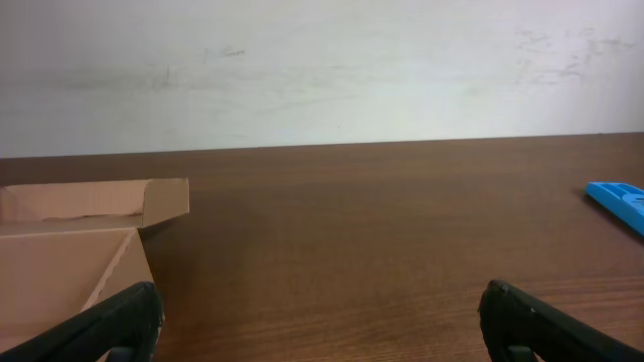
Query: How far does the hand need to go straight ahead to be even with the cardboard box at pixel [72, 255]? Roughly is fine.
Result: 12 cm ahead.
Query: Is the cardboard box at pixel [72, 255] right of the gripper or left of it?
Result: Going by the photo, left.
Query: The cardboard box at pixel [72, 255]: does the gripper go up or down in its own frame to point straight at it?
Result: Shift down.
